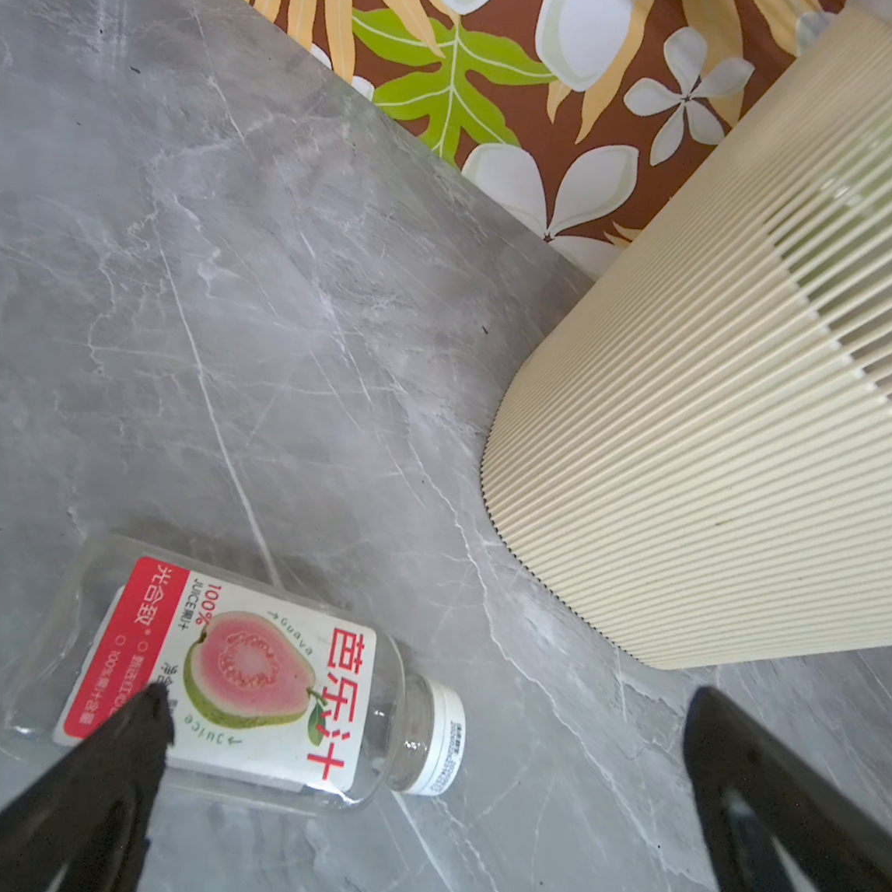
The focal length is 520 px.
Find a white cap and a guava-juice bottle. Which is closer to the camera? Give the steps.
White cap: at (445, 746), depth: about 20.4 cm
Guava-juice bottle: at (305, 717), depth: about 17.9 cm
Depths: 17.9 < 20.4
Closer to the camera: guava-juice bottle
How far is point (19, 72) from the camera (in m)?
0.300
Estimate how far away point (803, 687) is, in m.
0.417
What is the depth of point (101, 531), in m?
0.216
